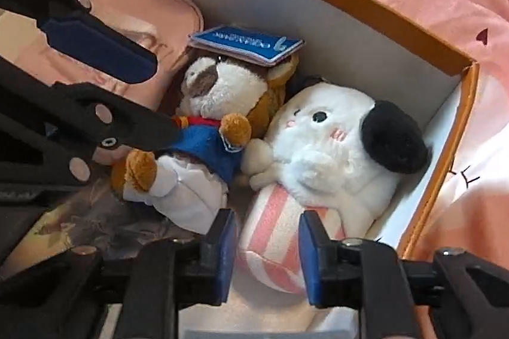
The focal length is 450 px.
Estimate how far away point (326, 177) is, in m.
0.205
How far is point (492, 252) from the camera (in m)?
0.202
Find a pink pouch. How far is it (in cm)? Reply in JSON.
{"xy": [152, 15], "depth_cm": 25.6}
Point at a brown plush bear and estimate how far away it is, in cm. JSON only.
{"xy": [205, 129], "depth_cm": 22.8}
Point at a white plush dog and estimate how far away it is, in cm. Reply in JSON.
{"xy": [337, 141], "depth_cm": 21.3}
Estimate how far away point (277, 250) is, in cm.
20.3
